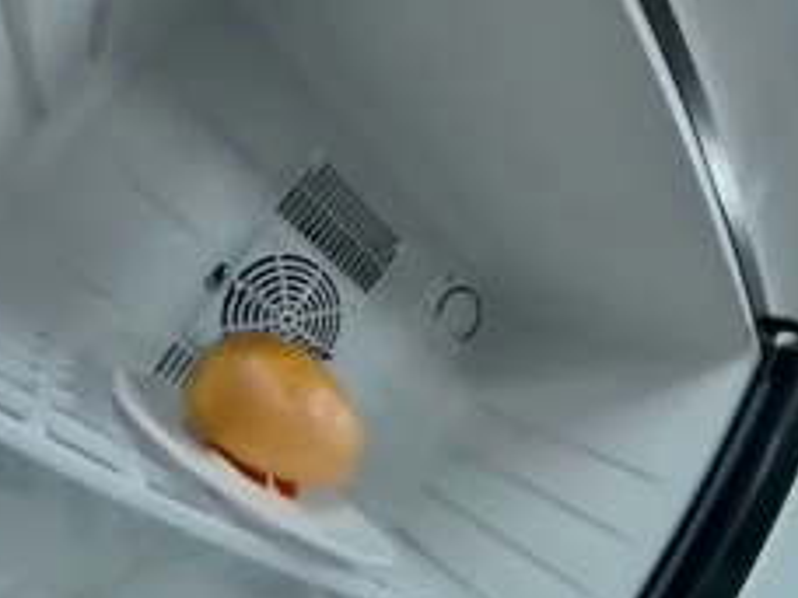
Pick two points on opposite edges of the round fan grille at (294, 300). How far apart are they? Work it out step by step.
True size ~ 7.6 cm
Opposite edges: (231, 283), (342, 314)
Size in the image = sqrt((342 - 231)**2 + (314 - 283)**2) = 115 px
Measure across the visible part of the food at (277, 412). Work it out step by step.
True size ~ 8.7 cm
Opposite edges: (204, 354), (352, 472)
Size in the image = sqrt((352 - 204)**2 + (472 - 354)**2) = 189 px
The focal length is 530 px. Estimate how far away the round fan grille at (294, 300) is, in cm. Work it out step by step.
Depth = focal length * true size / size in the image = 530 * 7.6 / 115 = 35.0 cm
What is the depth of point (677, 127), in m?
0.20
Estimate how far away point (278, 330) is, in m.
0.33
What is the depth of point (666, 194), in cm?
24.2
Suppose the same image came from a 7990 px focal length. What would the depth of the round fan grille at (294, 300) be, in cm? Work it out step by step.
Depth = focal length * true size / size in the image = 7990 * 7.6 / 115 = 528.0 cm
